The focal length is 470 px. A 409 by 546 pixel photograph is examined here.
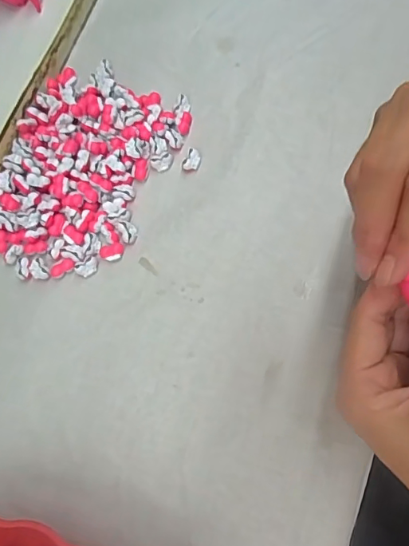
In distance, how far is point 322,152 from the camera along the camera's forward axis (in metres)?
0.298

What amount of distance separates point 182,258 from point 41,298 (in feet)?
0.294

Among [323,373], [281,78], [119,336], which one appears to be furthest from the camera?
[281,78]

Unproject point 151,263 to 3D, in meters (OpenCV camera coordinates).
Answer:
(-0.032, -0.005, 0.294)

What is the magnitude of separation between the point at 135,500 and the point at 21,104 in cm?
25.4

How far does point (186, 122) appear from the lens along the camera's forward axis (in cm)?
31.7

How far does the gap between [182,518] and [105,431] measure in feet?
0.209

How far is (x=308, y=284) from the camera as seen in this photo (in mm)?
277

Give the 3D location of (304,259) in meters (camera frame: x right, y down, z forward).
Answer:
(0.061, -0.007, 0.282)

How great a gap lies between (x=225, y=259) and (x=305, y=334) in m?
0.067

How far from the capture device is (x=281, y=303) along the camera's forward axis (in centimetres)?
27.6

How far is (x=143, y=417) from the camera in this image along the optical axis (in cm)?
26.3

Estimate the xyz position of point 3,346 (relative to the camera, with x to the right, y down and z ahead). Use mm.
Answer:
(-119, 45, 289)

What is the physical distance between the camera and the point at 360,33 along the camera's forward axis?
326 mm

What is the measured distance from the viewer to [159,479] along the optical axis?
0.824ft

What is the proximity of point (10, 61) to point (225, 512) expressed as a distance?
316 millimetres

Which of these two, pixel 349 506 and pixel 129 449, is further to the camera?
pixel 129 449

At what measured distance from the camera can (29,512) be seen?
0.258 m

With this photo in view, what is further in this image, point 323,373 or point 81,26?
point 81,26

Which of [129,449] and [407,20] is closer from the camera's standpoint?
[129,449]

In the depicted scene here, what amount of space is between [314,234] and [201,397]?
4.64 inches

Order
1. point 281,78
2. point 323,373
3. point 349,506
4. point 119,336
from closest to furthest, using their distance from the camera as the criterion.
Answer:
point 349,506 < point 323,373 < point 119,336 < point 281,78

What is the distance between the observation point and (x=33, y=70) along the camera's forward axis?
13.02 inches
